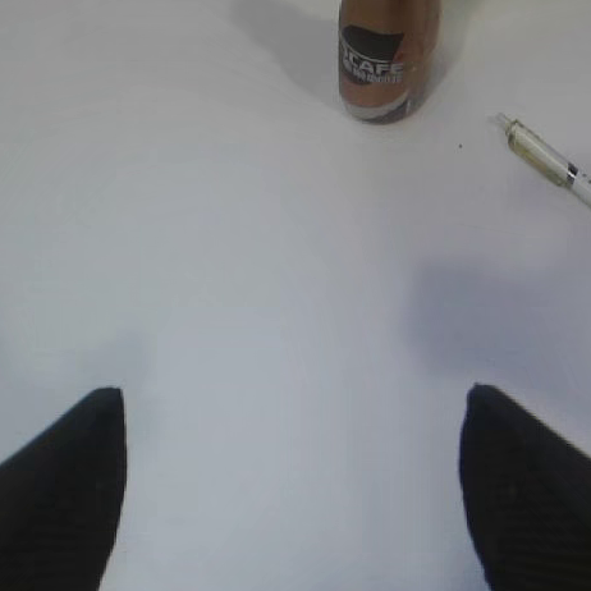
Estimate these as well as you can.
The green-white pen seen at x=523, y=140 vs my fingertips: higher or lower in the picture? In the picture, the green-white pen seen at x=523, y=140 appears higher than the fingertips.
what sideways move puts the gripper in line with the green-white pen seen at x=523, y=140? Probably 14.9 centimeters right.
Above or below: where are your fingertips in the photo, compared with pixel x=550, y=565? The fingertips appear above pixel x=550, y=565 in the photo.
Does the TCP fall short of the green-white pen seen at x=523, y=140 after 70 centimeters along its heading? no
